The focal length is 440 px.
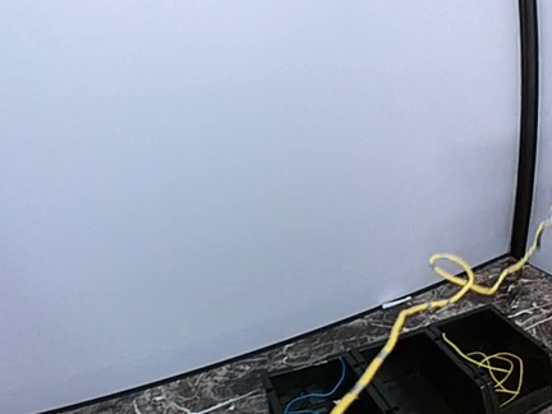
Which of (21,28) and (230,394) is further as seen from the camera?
(230,394)

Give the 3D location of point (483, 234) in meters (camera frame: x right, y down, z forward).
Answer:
(0.453, 0.054, 0.884)

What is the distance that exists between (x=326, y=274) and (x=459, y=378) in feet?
0.999

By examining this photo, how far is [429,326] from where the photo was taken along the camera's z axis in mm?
568

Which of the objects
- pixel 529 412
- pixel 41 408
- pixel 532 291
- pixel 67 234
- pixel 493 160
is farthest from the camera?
pixel 493 160

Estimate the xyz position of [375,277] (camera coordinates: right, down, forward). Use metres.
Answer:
(0.181, 0.128, 0.781)

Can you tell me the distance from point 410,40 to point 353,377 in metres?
0.540

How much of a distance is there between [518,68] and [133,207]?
0.803 metres

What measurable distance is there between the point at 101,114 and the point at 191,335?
0.360m

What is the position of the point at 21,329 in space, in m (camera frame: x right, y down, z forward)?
(-0.370, 0.171, 0.544)

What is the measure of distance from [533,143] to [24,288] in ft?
3.277

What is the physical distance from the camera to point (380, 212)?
0.746 m

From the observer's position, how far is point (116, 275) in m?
0.587

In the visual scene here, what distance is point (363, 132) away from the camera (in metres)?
0.693

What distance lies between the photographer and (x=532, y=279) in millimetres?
786

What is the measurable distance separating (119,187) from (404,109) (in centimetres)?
47.3

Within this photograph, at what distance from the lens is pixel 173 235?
608 mm

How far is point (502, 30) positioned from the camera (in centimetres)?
76.5

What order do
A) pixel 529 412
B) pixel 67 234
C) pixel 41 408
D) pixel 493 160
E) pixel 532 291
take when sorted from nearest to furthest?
1. pixel 529 412
2. pixel 67 234
3. pixel 41 408
4. pixel 532 291
5. pixel 493 160

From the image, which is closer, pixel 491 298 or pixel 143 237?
pixel 143 237

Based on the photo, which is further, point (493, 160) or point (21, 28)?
point (493, 160)

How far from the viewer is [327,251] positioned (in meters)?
0.722

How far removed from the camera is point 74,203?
539mm
